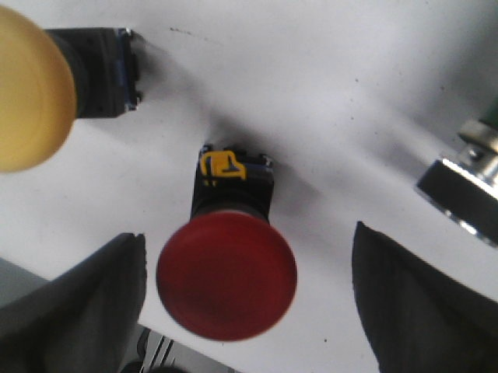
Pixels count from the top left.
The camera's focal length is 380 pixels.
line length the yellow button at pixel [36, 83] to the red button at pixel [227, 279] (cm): 6.5
